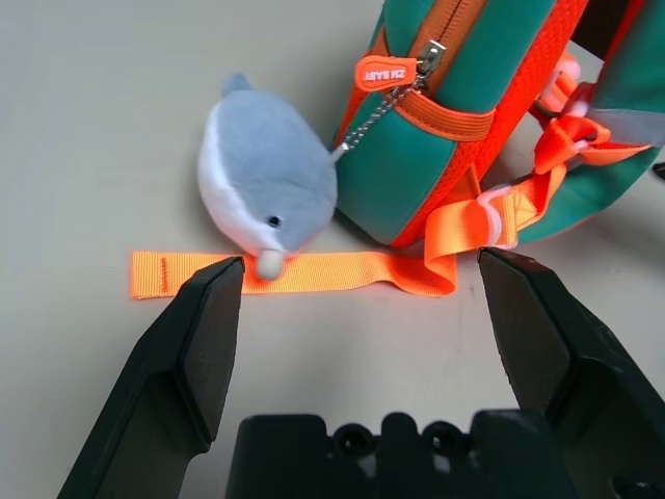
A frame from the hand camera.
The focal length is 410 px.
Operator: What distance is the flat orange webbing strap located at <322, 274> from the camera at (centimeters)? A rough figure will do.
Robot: Roughly 24 centimeters from the viewpoint.
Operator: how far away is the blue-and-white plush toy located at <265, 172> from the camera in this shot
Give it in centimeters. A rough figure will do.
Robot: 19 centimeters or so.
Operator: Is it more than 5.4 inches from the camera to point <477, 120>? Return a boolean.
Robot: True
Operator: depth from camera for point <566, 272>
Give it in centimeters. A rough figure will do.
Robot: Estimated at 33 centimeters.
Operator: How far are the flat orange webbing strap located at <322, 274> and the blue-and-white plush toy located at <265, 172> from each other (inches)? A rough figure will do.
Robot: About 3 inches.
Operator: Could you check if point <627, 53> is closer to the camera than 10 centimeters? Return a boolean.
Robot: False
